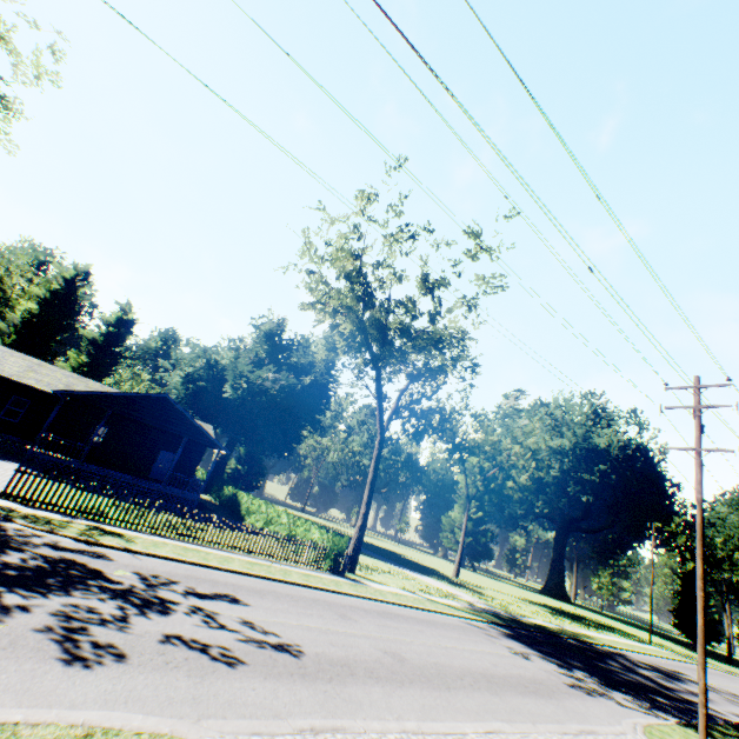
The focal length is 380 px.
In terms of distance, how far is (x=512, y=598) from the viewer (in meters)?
40.3

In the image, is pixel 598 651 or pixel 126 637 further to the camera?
pixel 598 651

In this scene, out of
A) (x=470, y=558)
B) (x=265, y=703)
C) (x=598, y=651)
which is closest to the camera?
(x=265, y=703)

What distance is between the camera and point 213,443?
27718mm

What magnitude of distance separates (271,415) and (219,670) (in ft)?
121

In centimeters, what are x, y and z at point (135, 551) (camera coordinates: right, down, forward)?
(-755, 589, 1222)

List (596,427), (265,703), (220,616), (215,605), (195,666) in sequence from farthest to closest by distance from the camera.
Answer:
(596,427)
(215,605)
(220,616)
(195,666)
(265,703)

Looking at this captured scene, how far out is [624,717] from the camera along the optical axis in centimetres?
1178

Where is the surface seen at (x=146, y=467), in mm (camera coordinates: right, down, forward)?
(-17360, 7692, 29403)

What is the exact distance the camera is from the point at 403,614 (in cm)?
1588

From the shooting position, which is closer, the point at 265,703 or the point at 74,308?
the point at 265,703

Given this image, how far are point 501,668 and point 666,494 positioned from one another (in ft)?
208

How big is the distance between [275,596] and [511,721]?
294 inches

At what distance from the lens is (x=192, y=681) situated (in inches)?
241

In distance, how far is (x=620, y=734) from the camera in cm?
1007

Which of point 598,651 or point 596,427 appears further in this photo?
point 596,427

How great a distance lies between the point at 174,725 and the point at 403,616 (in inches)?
497

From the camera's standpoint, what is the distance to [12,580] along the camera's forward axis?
24.8 ft

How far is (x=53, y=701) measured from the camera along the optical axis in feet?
15.7

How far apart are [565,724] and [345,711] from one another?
6719 millimetres

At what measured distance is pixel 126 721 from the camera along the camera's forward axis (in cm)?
480

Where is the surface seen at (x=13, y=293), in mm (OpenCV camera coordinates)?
(-69011, -14605, 73144)

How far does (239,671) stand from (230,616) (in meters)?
2.82
